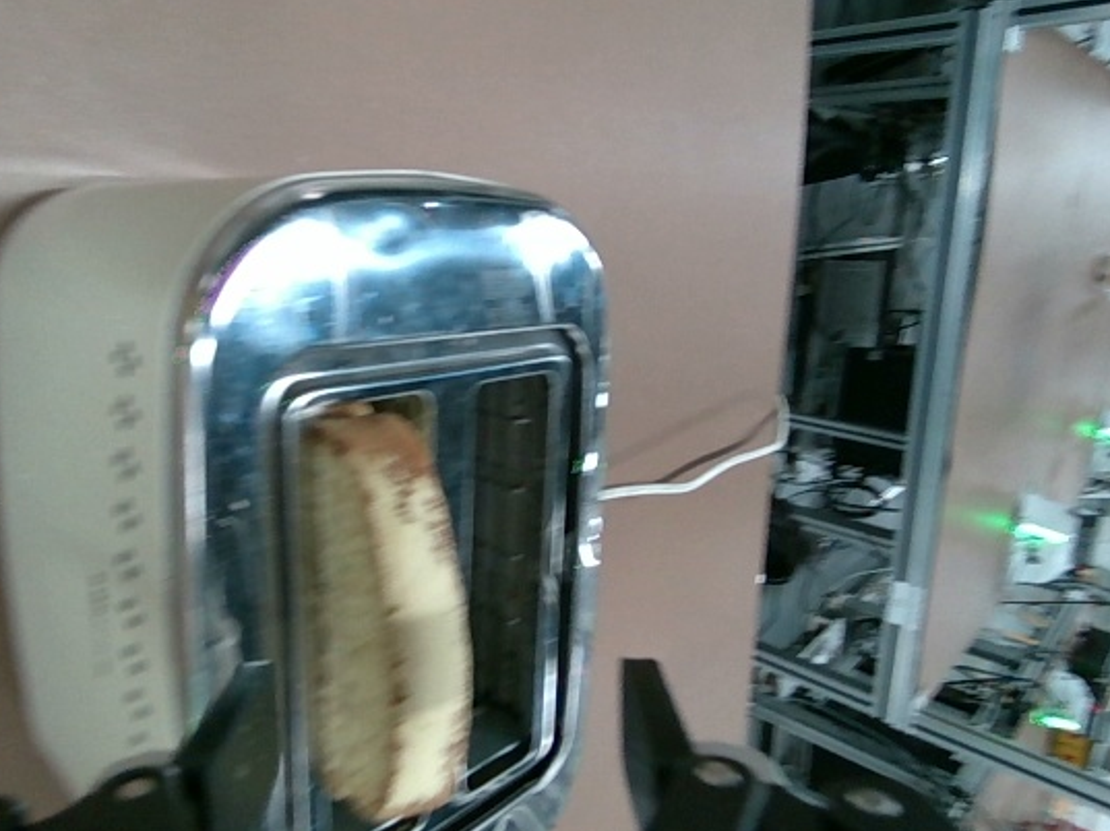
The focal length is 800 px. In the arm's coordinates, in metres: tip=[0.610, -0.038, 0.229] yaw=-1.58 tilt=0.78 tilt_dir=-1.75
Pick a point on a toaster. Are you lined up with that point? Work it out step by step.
Toaster: pixel (85, 521)
Going straight down, the gripper lands at: (378, 646)
Error right in the image ≈ -0.031 m
Error up in the image ≈ 0.012 m
Image right, in the arm's axes = (cos(yaw), sin(yaw)) = (cos(-1.58), sin(-1.58)) = (-0.009, -1.000)
Image up, in the arm's axes = (-sin(yaw), cos(yaw)) = (1.000, -0.009)
Move = error right × image right + error up × image up = -0.031 × (-0.009, -1.000) + 0.012 × (1.000, -0.009) = (0.012, 0.031) m
Goal = tip + move = (0.610, -0.038) + (0.012, 0.031) = (0.622, -0.007) m
Distance to move = √(0.012² + 0.031²) = 0.033 m
Lined up (within 0.02 m)? 0.033 ≥ 0.02, so no
